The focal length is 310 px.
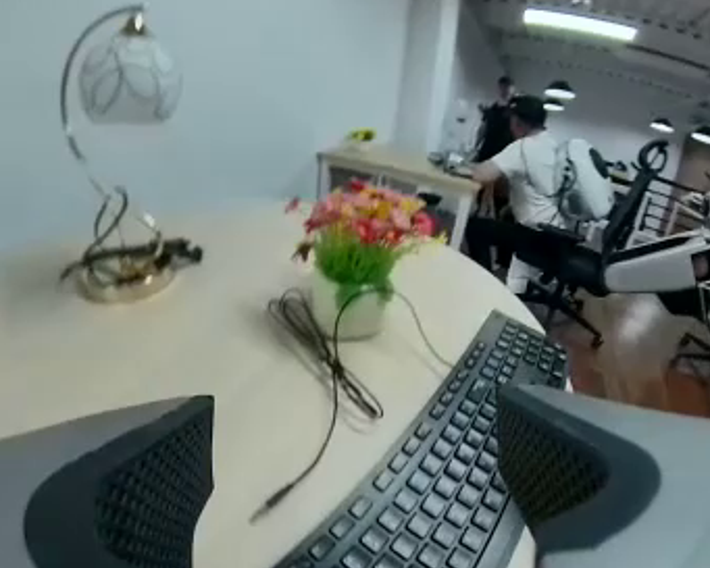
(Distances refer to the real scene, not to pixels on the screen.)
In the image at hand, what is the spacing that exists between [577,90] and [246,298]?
722.8cm

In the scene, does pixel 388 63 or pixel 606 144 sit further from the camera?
pixel 606 144

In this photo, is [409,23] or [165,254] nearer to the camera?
[165,254]

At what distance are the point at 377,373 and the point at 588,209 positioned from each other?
62.58 inches

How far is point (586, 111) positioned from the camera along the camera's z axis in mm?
4764

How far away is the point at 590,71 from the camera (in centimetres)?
437.9

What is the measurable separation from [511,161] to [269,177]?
4.300 feet

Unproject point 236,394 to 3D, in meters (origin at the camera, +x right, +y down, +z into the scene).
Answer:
(-0.121, 0.116, 0.311)

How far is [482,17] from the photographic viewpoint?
12.468 ft

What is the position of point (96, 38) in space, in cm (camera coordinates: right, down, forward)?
(-84.9, -76.2, 65.3)

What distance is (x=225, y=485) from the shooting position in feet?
0.744

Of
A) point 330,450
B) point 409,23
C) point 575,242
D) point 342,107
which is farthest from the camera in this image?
point 409,23

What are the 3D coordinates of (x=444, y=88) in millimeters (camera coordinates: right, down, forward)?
(942, -2018, 2807)

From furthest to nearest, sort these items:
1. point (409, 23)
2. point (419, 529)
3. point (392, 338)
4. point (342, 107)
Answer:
point (409, 23)
point (342, 107)
point (392, 338)
point (419, 529)

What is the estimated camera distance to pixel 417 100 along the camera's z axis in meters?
2.628

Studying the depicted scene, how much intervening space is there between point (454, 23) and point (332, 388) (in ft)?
12.109

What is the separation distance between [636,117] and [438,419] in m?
7.572

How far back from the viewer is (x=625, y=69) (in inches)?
153.80

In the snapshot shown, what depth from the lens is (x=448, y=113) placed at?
3.345 m

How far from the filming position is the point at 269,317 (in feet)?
1.400

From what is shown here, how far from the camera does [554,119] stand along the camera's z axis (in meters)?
5.088

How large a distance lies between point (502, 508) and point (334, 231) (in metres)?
0.304

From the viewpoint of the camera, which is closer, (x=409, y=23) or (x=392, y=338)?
(x=392, y=338)
